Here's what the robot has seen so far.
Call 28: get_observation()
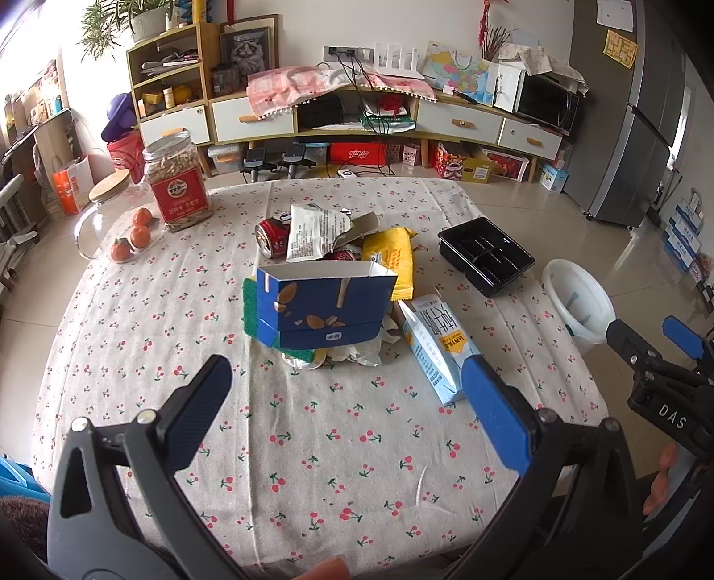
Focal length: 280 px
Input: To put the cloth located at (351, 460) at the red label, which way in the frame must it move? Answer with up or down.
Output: up
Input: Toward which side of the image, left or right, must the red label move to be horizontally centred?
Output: right
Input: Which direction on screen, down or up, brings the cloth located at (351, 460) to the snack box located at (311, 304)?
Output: up
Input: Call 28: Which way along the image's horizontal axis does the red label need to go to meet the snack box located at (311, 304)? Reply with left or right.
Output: right
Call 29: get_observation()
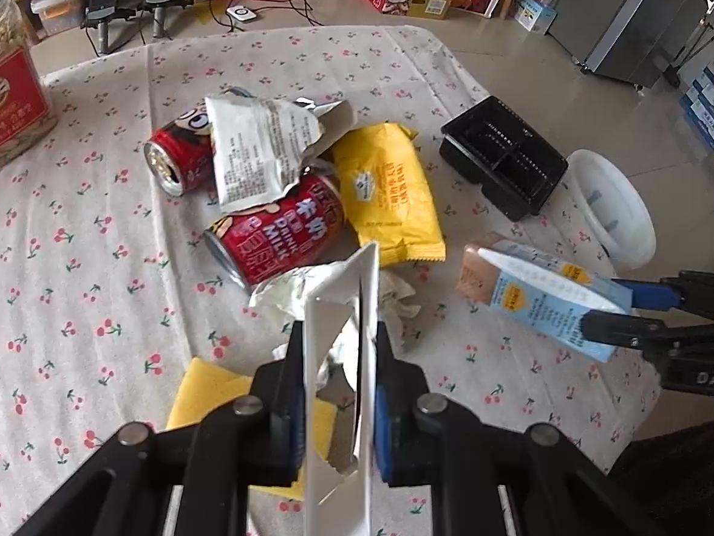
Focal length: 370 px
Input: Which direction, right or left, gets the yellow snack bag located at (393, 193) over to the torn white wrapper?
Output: left
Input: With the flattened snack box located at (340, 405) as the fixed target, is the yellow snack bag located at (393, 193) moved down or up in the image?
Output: down
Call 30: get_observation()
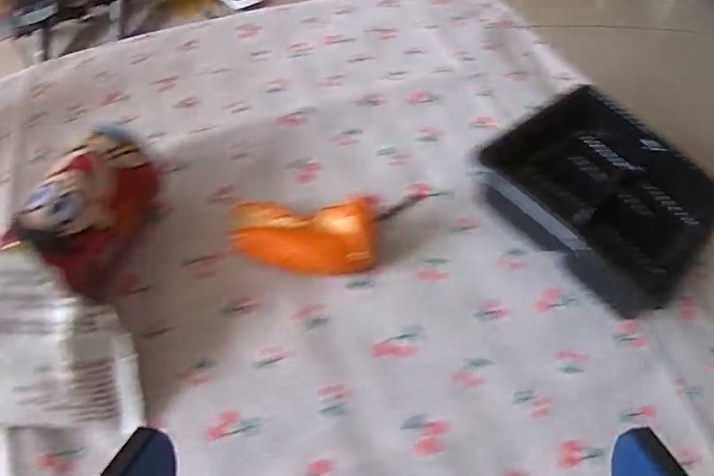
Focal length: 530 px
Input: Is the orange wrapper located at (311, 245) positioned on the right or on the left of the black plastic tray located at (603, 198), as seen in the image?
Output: left
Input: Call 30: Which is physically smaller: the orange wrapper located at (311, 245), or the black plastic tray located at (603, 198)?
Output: the orange wrapper
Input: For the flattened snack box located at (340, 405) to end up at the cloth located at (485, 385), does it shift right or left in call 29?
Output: right
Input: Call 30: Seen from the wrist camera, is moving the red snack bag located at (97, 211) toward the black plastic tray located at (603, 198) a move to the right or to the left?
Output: right
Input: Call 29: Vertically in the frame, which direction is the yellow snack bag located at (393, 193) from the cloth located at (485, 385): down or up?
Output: up
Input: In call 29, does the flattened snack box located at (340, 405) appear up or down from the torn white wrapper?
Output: down
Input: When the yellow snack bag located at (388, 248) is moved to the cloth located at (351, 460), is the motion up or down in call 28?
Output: down
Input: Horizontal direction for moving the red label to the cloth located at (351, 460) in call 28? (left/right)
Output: right
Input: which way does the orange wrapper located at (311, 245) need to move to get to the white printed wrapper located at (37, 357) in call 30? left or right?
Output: left
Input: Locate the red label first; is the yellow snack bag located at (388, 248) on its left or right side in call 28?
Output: right
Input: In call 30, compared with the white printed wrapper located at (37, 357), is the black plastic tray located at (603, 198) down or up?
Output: up
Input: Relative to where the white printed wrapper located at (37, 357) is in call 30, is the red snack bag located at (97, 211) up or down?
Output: up
